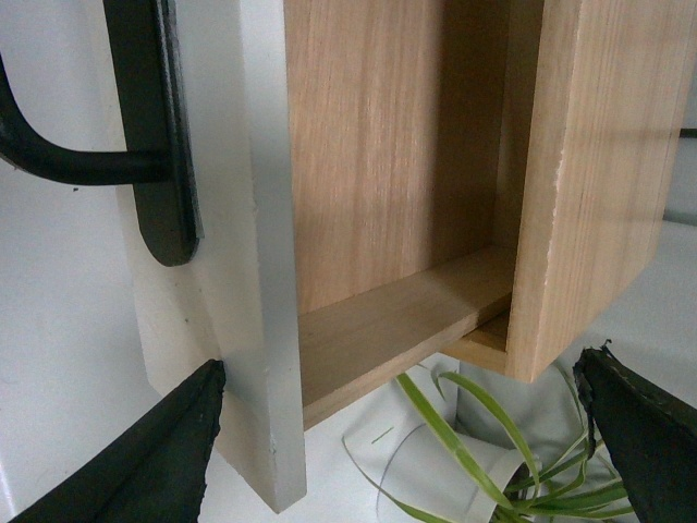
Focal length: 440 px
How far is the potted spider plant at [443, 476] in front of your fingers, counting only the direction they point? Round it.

~0.21m

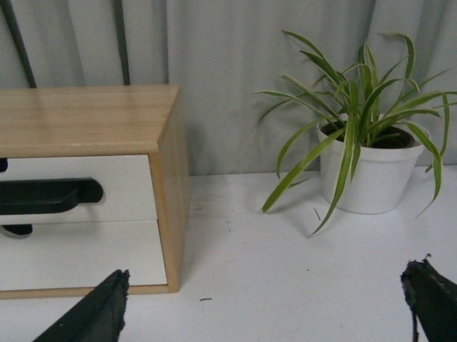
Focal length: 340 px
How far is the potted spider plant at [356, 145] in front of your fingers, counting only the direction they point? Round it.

~0.39m

